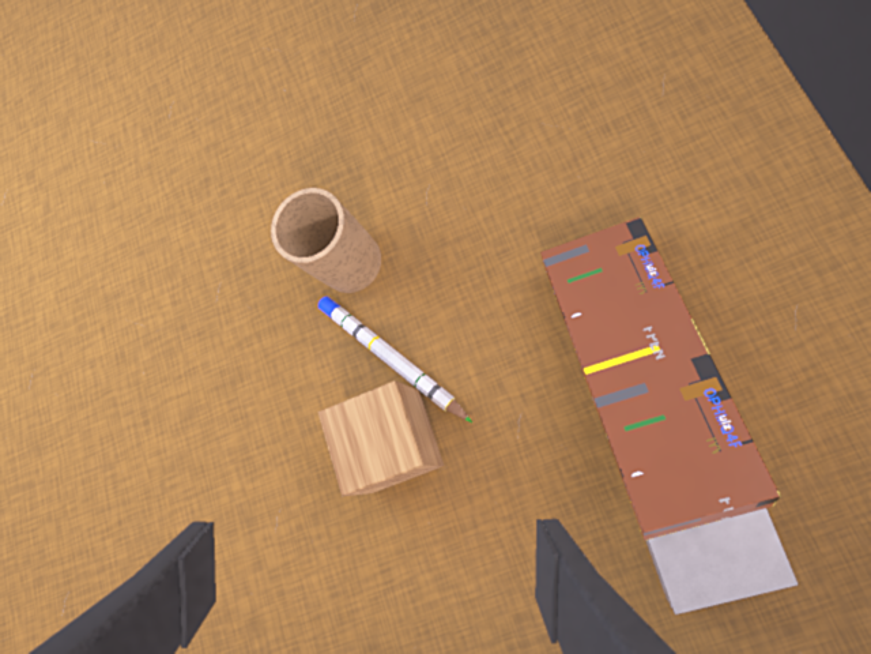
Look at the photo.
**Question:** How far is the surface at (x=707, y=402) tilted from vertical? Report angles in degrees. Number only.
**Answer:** 75

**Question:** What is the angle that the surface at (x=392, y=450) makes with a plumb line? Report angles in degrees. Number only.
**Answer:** 90

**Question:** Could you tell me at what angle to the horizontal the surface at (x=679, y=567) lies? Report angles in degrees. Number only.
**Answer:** 0

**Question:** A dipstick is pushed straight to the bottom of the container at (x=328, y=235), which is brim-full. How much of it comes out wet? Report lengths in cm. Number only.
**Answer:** 6

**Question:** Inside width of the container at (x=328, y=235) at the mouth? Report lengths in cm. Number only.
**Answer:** 4

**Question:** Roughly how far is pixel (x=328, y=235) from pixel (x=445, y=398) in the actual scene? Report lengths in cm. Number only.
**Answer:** 14

